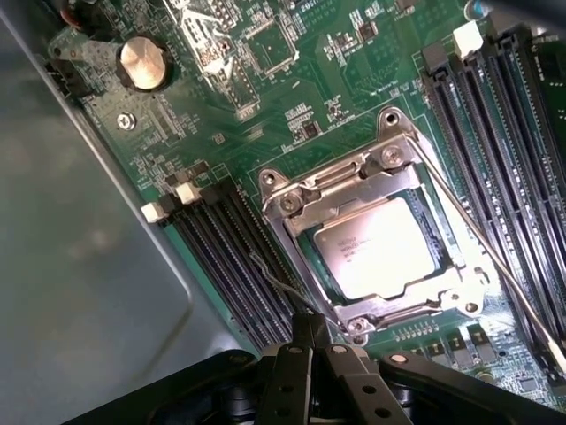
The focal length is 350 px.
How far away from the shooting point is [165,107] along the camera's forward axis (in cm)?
15.3

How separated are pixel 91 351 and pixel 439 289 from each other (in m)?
0.142

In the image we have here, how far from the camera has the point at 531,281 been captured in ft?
0.486

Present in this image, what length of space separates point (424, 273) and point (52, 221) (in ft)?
0.495

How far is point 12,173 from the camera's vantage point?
121 mm

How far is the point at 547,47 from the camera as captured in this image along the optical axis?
0.346 feet

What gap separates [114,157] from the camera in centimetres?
16.6

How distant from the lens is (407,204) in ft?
0.472

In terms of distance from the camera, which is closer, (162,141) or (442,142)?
(442,142)

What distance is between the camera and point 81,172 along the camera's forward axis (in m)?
0.149

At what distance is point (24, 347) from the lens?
0.104 metres

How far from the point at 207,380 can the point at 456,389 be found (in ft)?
0.205

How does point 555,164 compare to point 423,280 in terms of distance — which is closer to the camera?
point 555,164

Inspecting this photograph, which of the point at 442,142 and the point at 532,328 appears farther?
the point at 532,328

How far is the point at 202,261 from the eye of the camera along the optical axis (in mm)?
176

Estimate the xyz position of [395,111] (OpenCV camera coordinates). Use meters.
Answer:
(0.044, -0.041, 0.134)

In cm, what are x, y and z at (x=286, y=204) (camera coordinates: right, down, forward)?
(0.2, -0.5, 15.3)

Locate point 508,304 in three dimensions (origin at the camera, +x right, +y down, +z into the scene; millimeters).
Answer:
(103, 40, 157)

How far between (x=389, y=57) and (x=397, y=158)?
1.49 inches

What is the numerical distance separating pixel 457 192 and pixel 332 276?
6.5 cm

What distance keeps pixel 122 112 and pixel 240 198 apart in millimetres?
65
